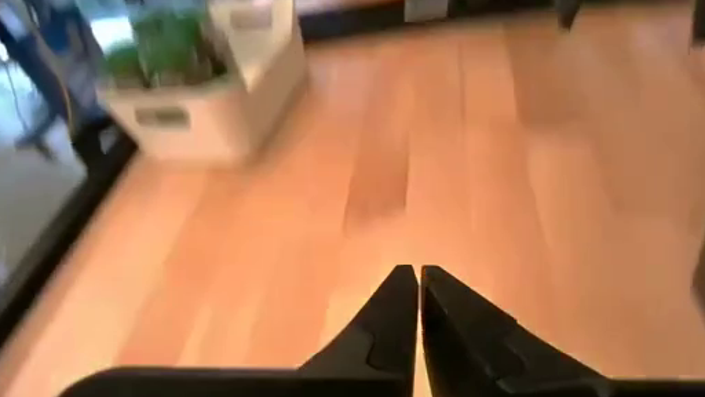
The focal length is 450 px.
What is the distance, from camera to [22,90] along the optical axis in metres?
3.027

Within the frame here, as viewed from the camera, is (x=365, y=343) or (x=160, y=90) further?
(x=160, y=90)

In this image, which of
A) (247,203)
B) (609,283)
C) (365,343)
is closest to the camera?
(365,343)

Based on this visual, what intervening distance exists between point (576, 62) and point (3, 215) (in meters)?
2.461

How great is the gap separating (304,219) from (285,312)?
0.082 metres

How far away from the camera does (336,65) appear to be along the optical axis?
1.697ft

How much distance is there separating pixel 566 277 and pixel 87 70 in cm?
299.4

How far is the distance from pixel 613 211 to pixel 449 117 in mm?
162

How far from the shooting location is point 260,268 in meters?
0.327

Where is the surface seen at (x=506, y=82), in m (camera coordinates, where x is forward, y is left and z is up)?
(0.423, -0.147, 0.111)

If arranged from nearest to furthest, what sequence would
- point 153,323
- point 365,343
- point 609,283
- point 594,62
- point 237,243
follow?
point 365,343, point 609,283, point 153,323, point 237,243, point 594,62

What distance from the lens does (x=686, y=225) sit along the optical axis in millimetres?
274

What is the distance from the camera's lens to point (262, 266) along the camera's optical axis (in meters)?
0.328

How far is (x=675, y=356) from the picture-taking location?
8.76 inches

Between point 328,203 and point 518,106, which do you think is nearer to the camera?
point 328,203

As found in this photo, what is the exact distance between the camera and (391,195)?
13.81 inches

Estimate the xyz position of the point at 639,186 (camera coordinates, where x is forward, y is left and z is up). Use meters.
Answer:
(0.303, -0.199, 0.008)

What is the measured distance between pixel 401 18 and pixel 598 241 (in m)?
0.368

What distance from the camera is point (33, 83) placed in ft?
8.016

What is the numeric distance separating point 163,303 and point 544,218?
0.278m

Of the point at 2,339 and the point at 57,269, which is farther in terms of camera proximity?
the point at 57,269

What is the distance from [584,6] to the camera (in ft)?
1.614

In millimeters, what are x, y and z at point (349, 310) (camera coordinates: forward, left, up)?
(286, 2, -72)
